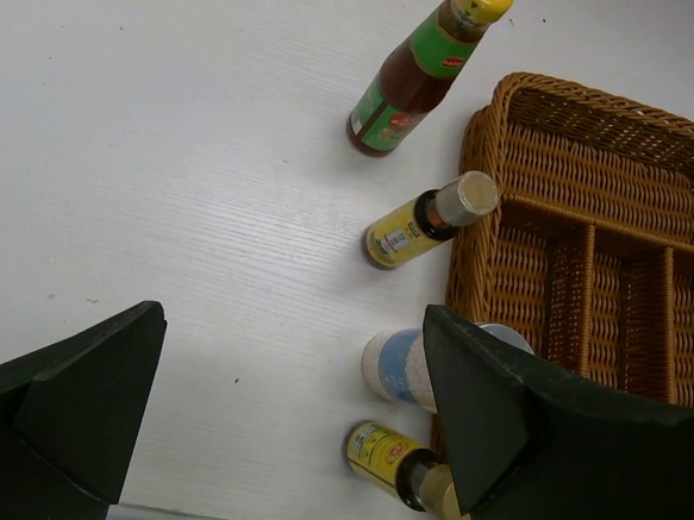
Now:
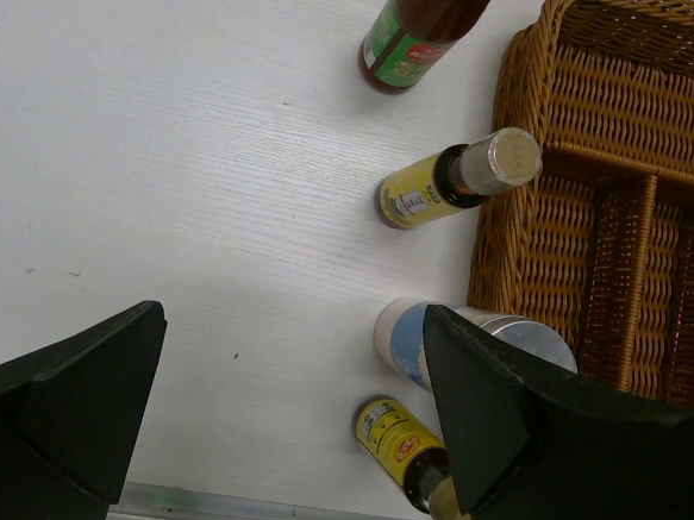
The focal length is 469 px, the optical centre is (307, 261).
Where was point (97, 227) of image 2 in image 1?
[116, 260]
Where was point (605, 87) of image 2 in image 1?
[548, 158]
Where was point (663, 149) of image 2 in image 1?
[600, 209]
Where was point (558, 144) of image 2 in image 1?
[513, 197]
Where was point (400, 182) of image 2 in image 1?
[385, 224]
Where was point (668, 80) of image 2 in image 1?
[598, 154]
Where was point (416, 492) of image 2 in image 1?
[408, 490]
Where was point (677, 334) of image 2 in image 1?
[627, 367]
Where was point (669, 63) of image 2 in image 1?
[597, 141]
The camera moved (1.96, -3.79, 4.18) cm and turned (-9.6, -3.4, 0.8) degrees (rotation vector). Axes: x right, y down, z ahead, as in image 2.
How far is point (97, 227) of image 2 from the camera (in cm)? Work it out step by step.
Same point in image 1: (116, 260)
Lens distortion: small
Corrected for the turn = (116, 260) rotated by (9.6, 3.4, -0.8) degrees = (145, 184)
Disparity in x = 145 − 97 = 48 px
Pixels from centre = 145 − 307 = -162 px
Depth = (focal length × move right − pixels from centre × move ahead) / disparity = (469 × 1.96 − (-162) × 4.18) / 48 = (919.24 − (-677.16)) / 48 = 1596.4 / 48 = 33.3 cm
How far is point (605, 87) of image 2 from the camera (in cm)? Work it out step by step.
Same point in image 1: (548, 158)
Lens distortion: small
Corrected for the turn = (548, 158) rotated by (9.6, 3.4, -0.8) degrees = (597, 62)
Disparity in y = 62 − 87 = -25 px
Pixels from centre = 62 − 261 = -199 px
Depth = (focal length × move down − pixels from centre × move ahead) / disparity = (469 × (-3.79) − (-199) × 4.18) / (-25) = (-1777.51 − (-831.82)) / (-25) = -945.69 / (-25) = 37.8 cm
